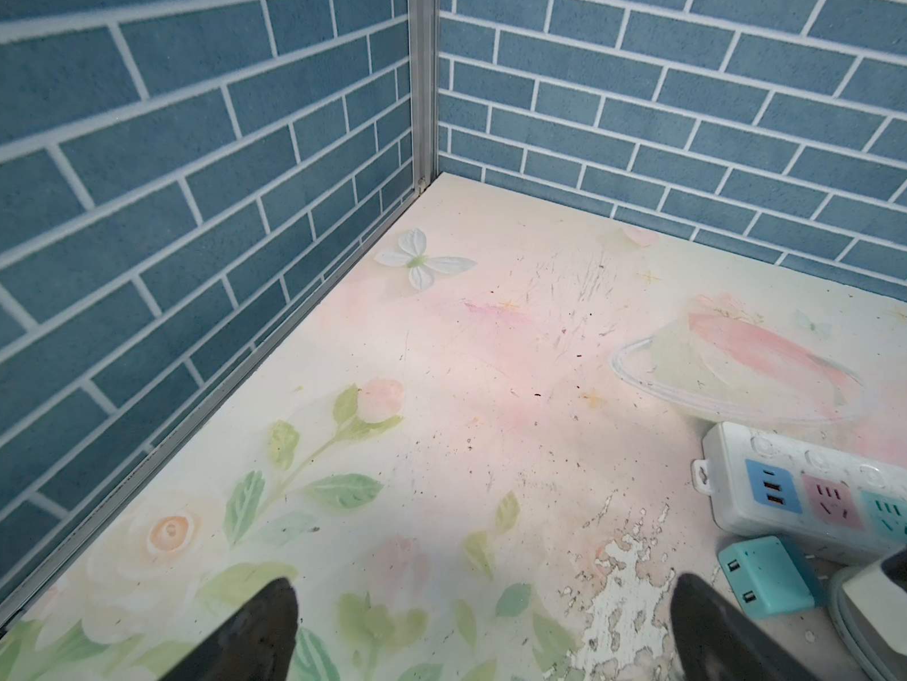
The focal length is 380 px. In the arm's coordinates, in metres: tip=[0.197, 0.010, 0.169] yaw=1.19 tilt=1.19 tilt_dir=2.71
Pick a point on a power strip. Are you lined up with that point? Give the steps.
Power strip: pixel (836, 470)
Spot straight below the gripper: (444, 659)
Gap right in the picture ~ 0.297 m
Gap up in the picture ~ 0.111 m
Picture right, in the arm's axes = (cos(yaw), sin(yaw)) = (cos(1.19), sin(1.19)) = (0.372, 0.928)
Picture up, in the arm's axes = (-sin(yaw), cos(yaw)) = (-0.928, 0.372)
Move = gap right * picture right + gap up * picture up = 0.297 * (0.372, 0.928) + 0.111 * (-0.928, 0.372) = (0.007, 0.317) m
New position = tip + move = (0.197, 0.010) + (0.007, 0.317) = (0.204, 0.327) m
Length of the move = sqrt(0.007**2 + 0.317**2) = 0.317 m
Lined up (within 0.02 m)? 0.317 >= 0.02, so no
